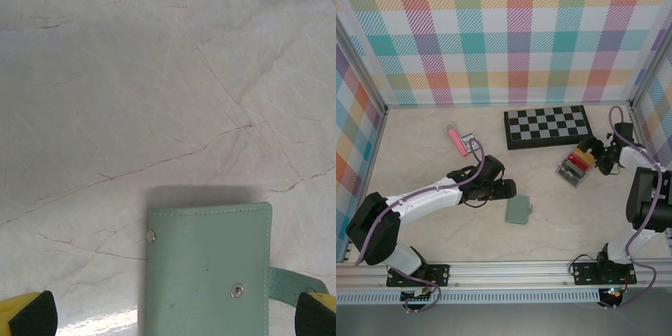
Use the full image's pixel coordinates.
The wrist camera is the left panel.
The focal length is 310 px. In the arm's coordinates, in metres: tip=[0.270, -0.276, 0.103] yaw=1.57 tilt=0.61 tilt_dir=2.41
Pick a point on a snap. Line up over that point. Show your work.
Snap: pixel (238, 292)
Where the gripper would land: (109, 254)
Error right in the picture ≈ 0.072 m
Error up in the picture ≈ -0.026 m
Picture right, in the arm's axes = (cos(yaw), sin(yaw)) = (cos(1.57), sin(1.57)) = (0.001, 1.000)
Picture up, in the arm's axes = (-sin(yaw), cos(yaw)) = (-1.000, 0.001)
Move = error right × picture right + error up × picture up = 0.072 × (0.001, 1.000) + (-0.026) × (-1.000, 0.001) = (0.026, 0.072) m
Target = tip + move = (0.270, -0.276) + (0.026, 0.072) = (0.296, -0.204) m
Distance to move = √(0.026² + 0.072²) = 0.077 m
Lined up before moving (within 0.02 m)? 0.077 ≥ 0.02, so no
